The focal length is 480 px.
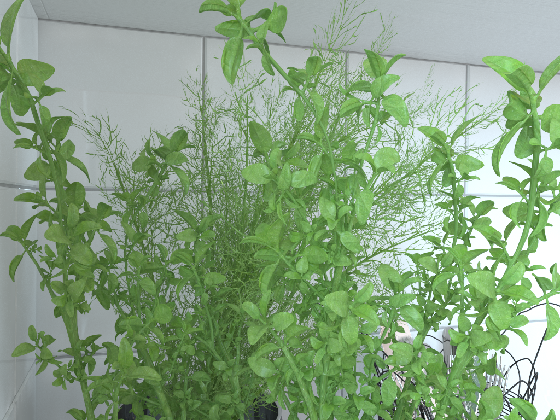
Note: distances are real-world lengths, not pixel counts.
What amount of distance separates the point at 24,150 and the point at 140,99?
148 millimetres

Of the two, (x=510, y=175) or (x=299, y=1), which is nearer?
(x=299, y=1)

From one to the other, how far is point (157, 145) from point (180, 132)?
365mm

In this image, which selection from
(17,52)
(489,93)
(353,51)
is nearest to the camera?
(17,52)

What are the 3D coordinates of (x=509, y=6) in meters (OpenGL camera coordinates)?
(0.24, 0.20, -0.48)

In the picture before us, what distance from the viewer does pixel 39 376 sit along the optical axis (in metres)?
0.53

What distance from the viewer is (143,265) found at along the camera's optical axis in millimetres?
196

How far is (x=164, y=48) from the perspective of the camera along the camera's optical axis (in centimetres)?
57

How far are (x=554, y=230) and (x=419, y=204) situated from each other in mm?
238

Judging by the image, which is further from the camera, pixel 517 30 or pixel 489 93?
pixel 489 93

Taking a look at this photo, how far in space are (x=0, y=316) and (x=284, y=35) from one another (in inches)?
16.4

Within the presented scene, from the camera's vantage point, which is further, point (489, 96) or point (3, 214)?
point (489, 96)

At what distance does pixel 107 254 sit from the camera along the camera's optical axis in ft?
0.63

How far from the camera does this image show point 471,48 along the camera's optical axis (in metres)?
0.62

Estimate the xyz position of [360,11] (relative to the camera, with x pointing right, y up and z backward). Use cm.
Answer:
(10, 20, -50)

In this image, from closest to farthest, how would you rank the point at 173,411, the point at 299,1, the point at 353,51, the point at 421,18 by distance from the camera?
the point at 173,411, the point at 299,1, the point at 421,18, the point at 353,51

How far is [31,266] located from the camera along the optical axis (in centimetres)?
49

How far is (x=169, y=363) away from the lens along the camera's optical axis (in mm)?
190

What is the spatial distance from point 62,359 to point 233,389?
405 mm

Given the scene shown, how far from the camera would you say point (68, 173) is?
1.77ft

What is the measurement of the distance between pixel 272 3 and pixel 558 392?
703 mm

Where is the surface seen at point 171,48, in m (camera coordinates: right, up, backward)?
(-0.11, 0.18, -0.57)

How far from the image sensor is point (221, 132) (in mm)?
585
